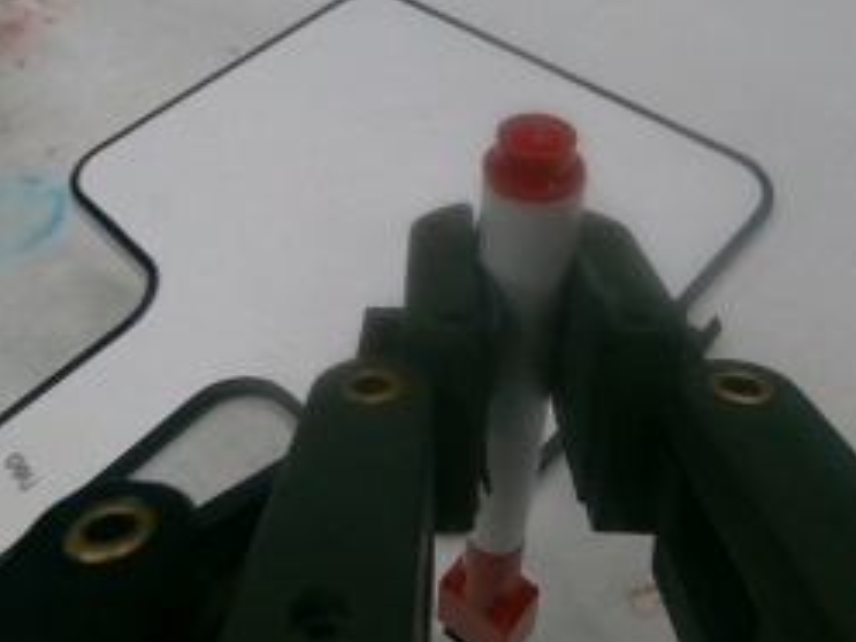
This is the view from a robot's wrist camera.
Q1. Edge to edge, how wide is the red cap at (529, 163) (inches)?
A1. ~0.4 inches

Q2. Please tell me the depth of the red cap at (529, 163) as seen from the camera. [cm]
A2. ~8.1 centimeters

